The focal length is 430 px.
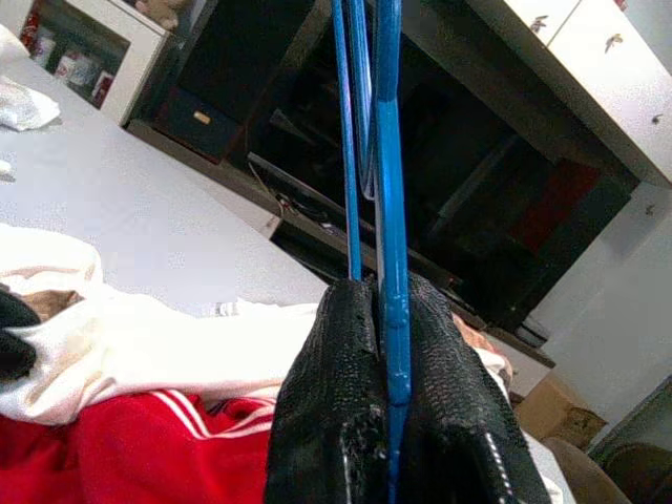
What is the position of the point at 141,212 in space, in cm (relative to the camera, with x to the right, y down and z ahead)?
(-24.7, -4.6, 53.6)

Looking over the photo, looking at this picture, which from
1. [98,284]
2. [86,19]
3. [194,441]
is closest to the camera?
[194,441]

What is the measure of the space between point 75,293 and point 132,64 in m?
1.115

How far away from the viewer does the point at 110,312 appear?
235mm

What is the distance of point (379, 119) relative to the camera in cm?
6.7

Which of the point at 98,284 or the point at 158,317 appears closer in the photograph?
the point at 158,317

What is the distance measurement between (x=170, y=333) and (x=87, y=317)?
43 mm

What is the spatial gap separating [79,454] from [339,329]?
16.2cm

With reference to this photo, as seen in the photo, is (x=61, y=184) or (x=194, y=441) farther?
(x=61, y=184)

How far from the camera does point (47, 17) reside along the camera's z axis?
1138 mm

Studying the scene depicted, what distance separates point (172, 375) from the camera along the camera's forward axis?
218mm

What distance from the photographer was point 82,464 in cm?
16.7

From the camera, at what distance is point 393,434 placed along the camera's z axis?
6.3 cm

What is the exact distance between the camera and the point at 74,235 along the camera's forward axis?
397 mm

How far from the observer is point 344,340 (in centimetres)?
6.8

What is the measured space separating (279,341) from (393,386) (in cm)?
20.6

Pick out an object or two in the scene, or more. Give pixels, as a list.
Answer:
- blue hanger [378, 159]

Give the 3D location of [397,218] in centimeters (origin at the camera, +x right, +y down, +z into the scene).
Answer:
(1.0, -0.5, 6.7)
